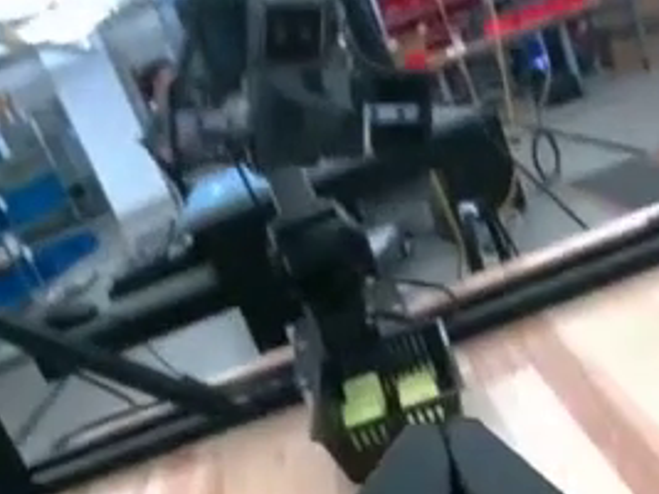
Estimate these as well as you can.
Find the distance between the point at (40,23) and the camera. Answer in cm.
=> 434.8 centimetres.
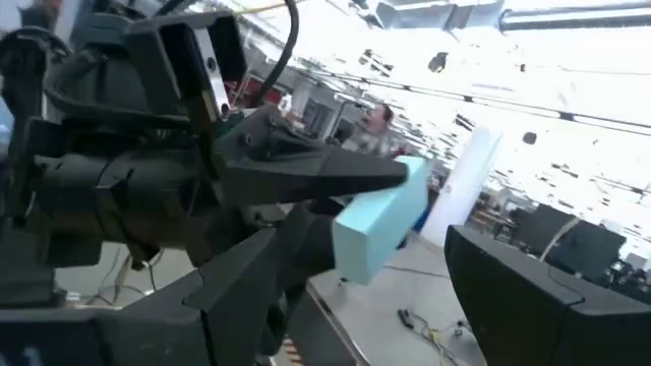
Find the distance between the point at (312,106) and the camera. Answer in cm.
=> 513.2 centimetres.
